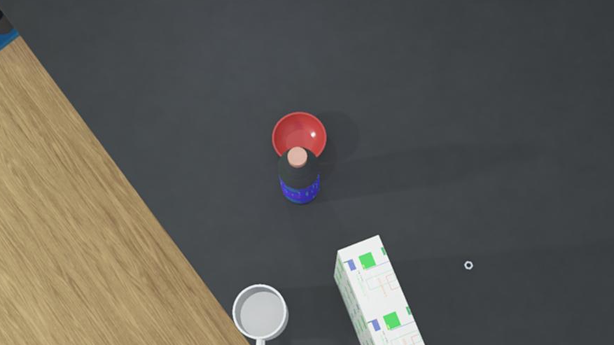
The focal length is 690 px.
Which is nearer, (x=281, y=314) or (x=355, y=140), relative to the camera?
(x=281, y=314)

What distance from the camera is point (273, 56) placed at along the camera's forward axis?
4.386 feet

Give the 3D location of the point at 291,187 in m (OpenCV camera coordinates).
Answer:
(-0.026, 0.026, 1.141)

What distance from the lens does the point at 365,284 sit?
36.63 inches

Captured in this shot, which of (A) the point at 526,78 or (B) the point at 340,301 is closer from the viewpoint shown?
(B) the point at 340,301

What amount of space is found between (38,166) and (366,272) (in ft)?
5.18

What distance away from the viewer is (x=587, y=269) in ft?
3.98

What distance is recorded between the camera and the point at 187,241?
124.2 centimetres

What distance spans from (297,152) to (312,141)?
209 millimetres

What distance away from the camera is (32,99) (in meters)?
2.26

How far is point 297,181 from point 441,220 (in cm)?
29.6

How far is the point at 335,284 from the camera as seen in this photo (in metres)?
1.22

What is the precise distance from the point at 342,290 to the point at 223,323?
995 mm

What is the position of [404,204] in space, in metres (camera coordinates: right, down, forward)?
(0.177, 0.059, 1.252)

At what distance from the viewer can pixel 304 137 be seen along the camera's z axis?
1286 millimetres

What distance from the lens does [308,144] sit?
1.28 metres
